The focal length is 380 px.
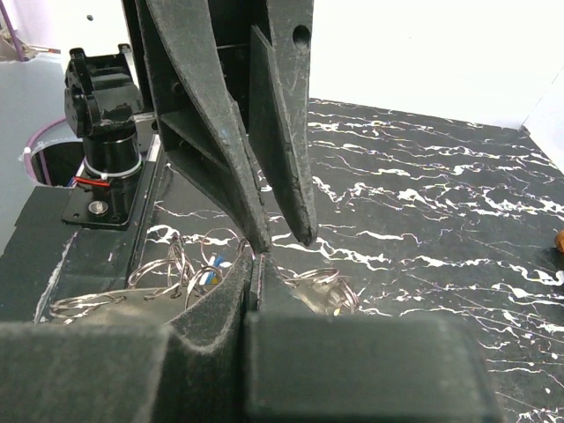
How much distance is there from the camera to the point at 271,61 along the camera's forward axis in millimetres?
143

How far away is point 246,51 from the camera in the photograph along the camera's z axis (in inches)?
6.33

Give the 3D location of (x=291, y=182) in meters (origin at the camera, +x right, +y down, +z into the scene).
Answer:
(0.004, -0.011, 0.150)

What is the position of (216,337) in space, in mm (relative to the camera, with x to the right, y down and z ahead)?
(-12, 22, 67)

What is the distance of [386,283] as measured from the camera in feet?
1.431

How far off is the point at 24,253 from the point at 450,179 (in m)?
0.590

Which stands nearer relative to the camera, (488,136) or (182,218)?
(182,218)

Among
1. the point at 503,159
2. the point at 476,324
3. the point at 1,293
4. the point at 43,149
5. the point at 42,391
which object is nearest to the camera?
the point at 42,391

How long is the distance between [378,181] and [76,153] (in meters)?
0.422

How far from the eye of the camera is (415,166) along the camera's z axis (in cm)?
62.7

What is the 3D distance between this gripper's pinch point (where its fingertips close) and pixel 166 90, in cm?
7.9

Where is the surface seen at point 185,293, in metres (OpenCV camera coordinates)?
(-0.095, 0.081, 0.374)

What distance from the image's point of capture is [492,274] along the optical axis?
0.481 m

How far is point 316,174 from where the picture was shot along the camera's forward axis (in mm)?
558

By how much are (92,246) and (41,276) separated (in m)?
0.055

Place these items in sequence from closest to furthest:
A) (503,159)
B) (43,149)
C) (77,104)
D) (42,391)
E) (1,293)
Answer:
(42,391) → (1,293) → (77,104) → (43,149) → (503,159)

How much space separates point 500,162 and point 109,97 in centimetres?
65.1

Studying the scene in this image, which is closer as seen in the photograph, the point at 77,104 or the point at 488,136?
the point at 77,104

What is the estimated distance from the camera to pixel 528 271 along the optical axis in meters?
0.499

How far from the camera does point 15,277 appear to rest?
34.8cm

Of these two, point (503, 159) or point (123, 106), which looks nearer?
point (123, 106)

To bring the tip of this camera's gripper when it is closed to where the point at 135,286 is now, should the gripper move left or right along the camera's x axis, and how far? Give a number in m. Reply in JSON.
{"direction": "left", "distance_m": 0.133}

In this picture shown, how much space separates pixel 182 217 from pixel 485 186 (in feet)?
1.587

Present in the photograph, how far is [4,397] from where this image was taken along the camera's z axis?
0.029m

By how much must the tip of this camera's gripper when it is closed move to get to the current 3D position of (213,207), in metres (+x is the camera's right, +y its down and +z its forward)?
(-0.073, -0.024, 0.318)

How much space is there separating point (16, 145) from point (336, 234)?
16.54 inches

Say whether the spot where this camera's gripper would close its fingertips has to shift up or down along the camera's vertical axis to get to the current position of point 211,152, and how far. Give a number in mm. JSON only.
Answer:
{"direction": "up", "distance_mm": 43}
